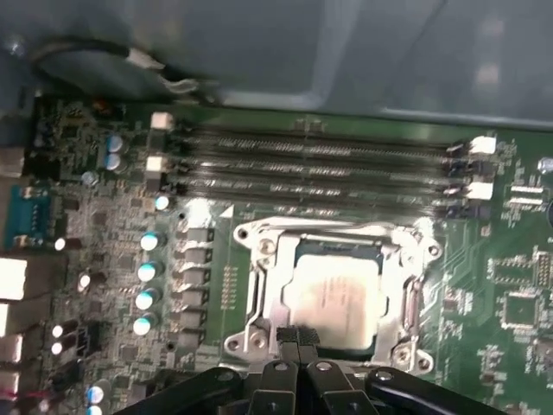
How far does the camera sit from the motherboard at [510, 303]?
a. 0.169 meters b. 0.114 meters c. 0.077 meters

a

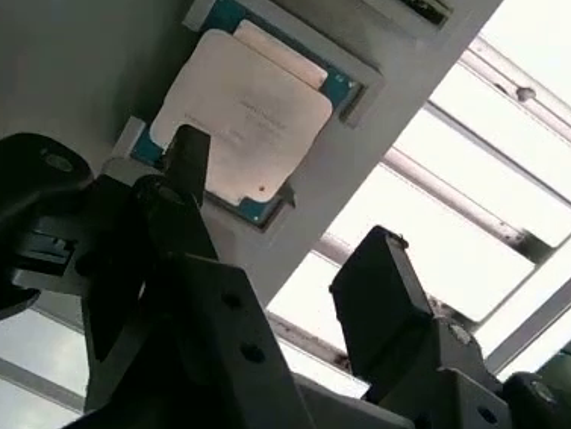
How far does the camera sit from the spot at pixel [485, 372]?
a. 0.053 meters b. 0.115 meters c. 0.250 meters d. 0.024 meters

b

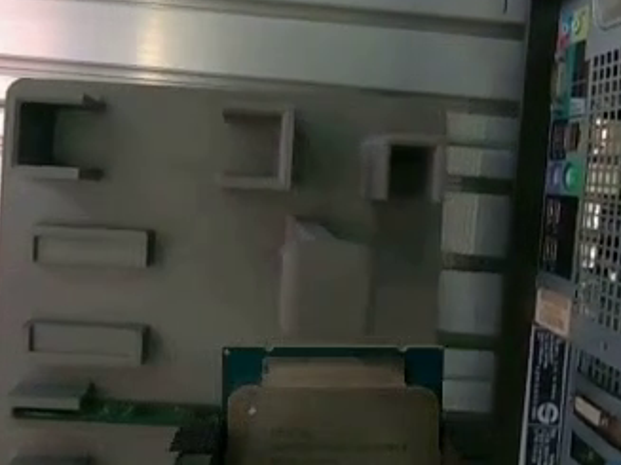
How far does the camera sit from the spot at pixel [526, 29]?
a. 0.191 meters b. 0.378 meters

b

